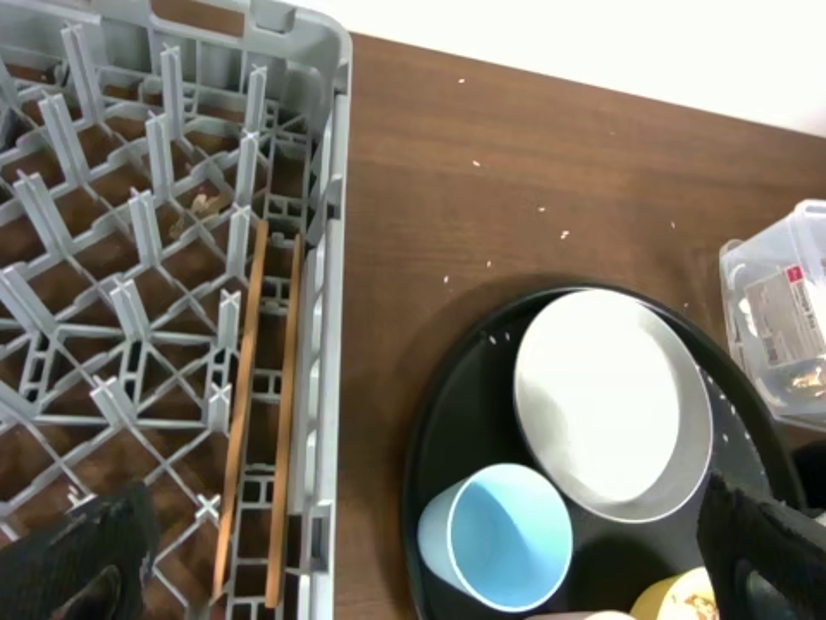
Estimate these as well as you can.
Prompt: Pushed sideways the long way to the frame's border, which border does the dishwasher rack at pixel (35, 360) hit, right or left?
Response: right

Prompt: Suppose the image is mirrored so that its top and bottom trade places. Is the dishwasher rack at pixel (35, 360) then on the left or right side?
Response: left

